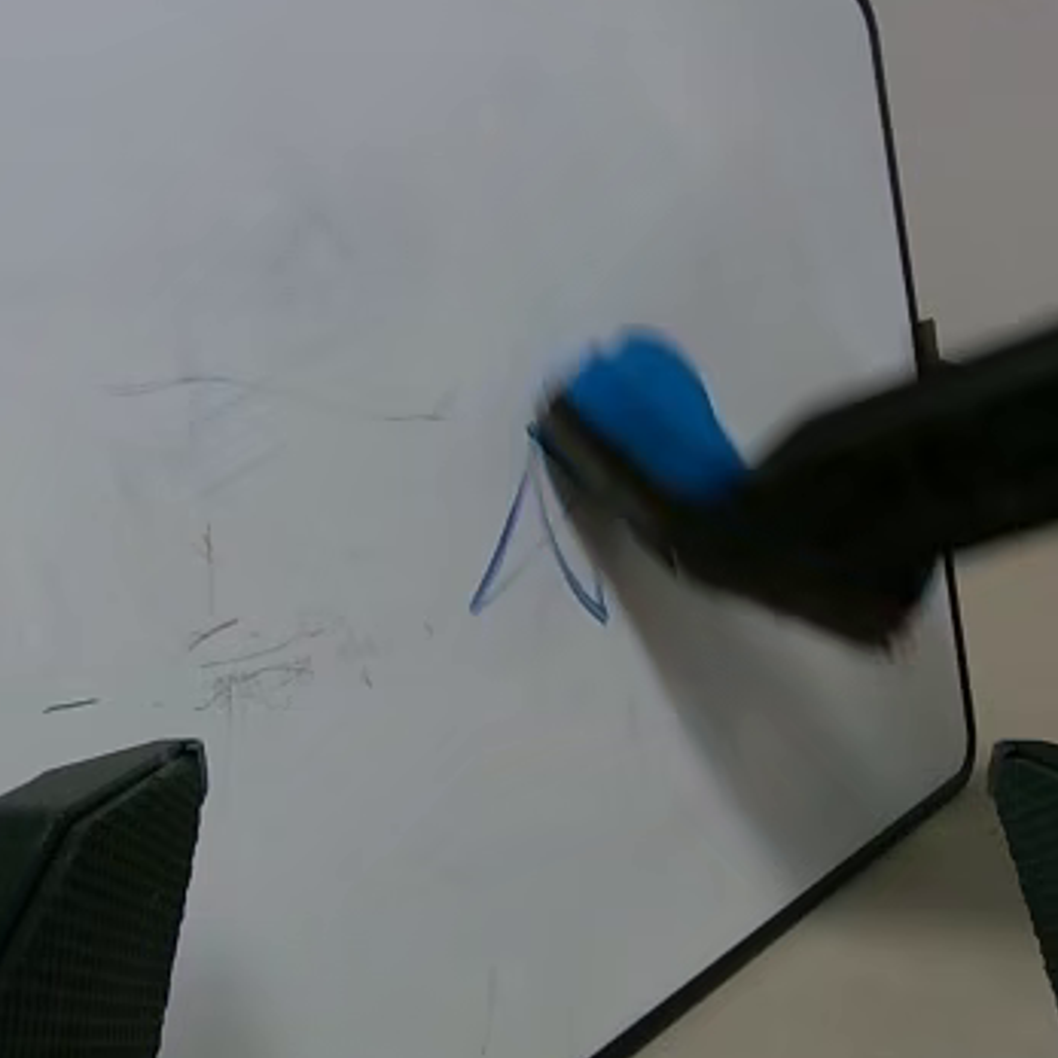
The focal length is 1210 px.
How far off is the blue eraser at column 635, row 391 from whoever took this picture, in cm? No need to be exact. 19 cm.
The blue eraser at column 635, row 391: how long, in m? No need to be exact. 0.03 m.
